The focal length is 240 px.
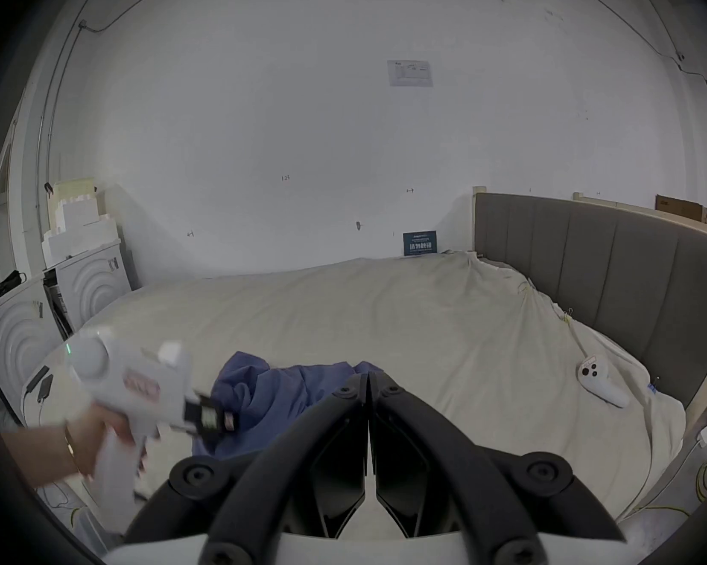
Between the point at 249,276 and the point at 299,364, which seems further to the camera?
the point at 249,276

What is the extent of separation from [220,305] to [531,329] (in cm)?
98.5

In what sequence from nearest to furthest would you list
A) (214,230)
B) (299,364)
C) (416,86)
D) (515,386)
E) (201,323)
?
1. (515,386)
2. (299,364)
3. (201,323)
4. (416,86)
5. (214,230)

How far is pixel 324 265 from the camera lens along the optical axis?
1.175 meters

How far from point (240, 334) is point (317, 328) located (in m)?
0.227

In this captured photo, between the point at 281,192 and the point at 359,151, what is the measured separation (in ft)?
1.426

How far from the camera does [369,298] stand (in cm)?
76.8

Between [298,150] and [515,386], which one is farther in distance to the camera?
[298,150]

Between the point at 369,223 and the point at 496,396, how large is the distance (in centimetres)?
98.8

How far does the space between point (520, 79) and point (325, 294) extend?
1589 mm

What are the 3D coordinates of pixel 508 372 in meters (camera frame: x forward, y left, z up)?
(0.378, -0.290, -0.175)

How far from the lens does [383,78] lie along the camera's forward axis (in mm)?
907

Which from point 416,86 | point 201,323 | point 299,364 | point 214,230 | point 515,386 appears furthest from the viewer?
point 214,230

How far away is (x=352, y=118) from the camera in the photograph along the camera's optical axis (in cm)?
99.4

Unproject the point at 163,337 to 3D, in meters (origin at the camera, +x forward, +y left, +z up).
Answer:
(0.623, 0.616, -0.184)

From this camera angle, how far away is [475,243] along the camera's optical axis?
3.473 ft

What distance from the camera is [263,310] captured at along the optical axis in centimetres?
76.3

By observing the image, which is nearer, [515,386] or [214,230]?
[515,386]

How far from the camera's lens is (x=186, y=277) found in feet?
4.263

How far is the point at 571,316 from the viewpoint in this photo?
45.9cm

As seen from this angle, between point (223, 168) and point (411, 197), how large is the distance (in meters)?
0.999

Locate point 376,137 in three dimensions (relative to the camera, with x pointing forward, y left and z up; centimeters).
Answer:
(102.5, -10.0, 69.8)

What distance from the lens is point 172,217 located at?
1.168 metres
